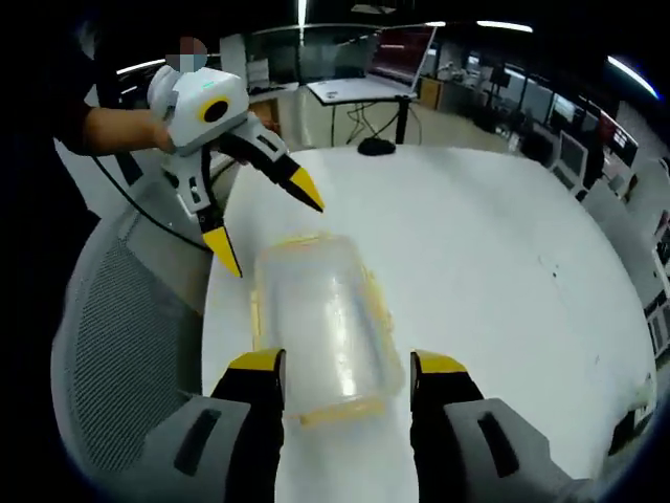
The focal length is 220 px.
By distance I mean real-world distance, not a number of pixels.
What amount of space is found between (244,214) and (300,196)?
208mm

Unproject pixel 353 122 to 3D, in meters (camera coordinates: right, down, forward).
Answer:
(0.047, -0.624, 0.908)

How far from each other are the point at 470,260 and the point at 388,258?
132mm

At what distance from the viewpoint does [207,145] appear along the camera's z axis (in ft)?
0.54

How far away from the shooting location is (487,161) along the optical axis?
54.8 cm

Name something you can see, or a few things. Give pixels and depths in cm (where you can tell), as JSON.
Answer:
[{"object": "container", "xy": [319, 320], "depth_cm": 24.8}, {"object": "chair", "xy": [126, 346]}]

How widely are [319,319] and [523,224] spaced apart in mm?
455

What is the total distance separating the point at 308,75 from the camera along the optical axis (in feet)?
11.95

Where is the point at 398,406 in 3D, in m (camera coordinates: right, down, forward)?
(0.056, 0.154, 0.183)

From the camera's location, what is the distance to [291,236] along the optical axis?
33.2cm

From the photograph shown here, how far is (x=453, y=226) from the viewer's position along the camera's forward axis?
1.136ft

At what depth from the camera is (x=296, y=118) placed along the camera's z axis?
6.694ft

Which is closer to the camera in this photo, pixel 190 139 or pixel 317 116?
pixel 190 139

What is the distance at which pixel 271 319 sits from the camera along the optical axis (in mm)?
247

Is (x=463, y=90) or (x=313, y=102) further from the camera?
(x=463, y=90)

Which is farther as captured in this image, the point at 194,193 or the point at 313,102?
the point at 313,102

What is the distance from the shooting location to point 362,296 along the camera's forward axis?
0.27 metres

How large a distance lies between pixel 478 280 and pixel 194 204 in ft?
1.17
